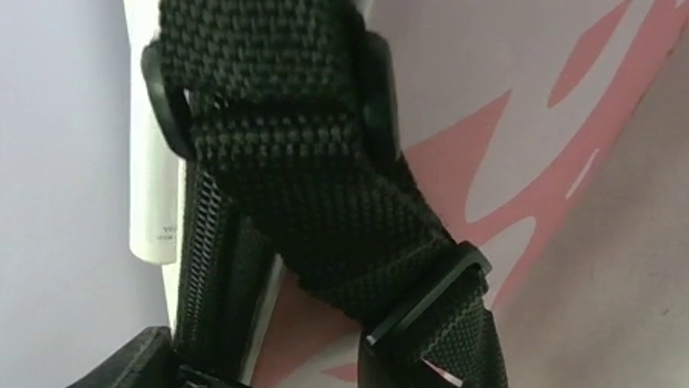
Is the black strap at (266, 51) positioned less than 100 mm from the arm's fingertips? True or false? True.
